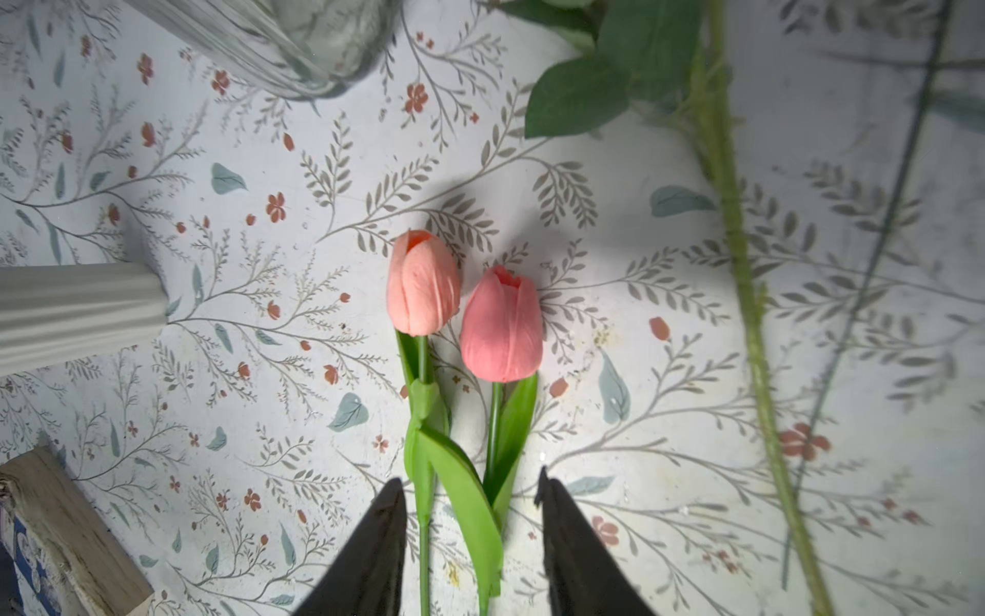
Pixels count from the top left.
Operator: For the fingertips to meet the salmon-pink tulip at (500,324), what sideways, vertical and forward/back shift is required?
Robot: Right by 1 centimeter, up by 2 centimeters and forward by 5 centimeters.
